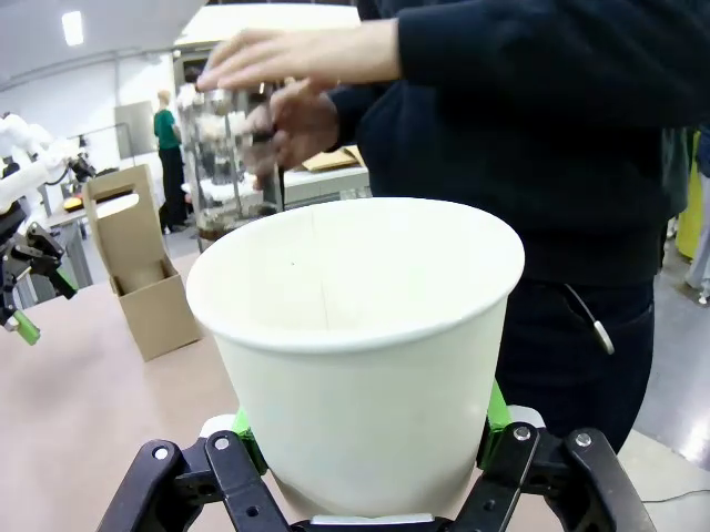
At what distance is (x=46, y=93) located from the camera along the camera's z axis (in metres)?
4.189

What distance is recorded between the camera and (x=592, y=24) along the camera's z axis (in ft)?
0.593

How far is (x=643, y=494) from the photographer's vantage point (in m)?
0.921

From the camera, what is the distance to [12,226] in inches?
12.57

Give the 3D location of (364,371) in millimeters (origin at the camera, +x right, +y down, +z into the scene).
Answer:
(2, 17, 70)

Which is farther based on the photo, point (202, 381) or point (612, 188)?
point (202, 381)

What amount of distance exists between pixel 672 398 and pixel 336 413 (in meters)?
1.880

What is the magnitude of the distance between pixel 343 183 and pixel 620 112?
1.514m

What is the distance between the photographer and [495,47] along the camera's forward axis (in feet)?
0.691

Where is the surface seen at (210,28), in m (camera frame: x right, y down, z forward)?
(-2.129, -3.656, 4.939)

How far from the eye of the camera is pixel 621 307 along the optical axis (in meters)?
0.281

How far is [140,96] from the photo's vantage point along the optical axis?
5142 mm

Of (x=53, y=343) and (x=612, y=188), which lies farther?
(x=53, y=343)

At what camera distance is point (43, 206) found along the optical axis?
7.399 ft

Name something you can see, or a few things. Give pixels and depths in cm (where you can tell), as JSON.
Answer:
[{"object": "jug", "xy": [227, 155]}, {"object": "cup", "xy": [355, 345], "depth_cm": 6.7}]

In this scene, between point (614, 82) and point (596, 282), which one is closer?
point (614, 82)

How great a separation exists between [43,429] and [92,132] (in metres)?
6.207

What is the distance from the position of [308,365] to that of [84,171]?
2.178 meters
